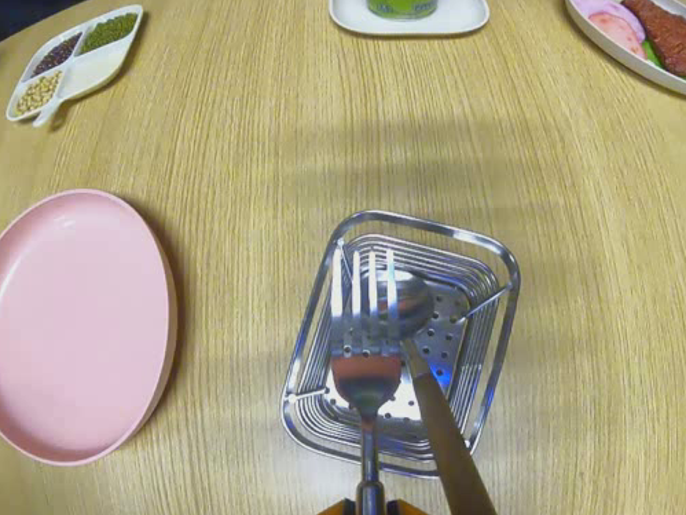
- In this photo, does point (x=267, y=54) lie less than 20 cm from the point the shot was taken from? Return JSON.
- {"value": false}
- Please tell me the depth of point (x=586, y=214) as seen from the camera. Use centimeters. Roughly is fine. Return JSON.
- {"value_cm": 26}
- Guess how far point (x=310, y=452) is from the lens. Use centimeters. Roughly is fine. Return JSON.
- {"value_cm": 24}
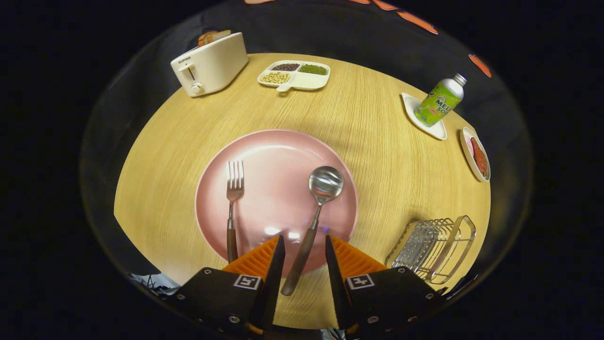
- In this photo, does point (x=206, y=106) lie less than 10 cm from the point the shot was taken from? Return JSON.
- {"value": false}
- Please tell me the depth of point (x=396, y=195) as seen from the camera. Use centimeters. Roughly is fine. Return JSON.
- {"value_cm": 21}
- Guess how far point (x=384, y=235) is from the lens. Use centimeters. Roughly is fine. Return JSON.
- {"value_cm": 19}
